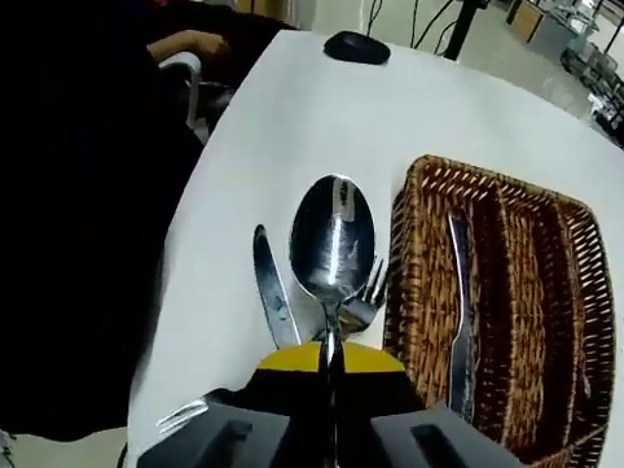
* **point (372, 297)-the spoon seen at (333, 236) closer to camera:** spoon seen at (333, 236)
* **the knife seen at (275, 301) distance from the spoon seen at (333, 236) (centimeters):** 9.3
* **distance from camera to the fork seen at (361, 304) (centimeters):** 19.8
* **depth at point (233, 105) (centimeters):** 29.6
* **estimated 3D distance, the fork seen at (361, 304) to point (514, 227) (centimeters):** 18.6
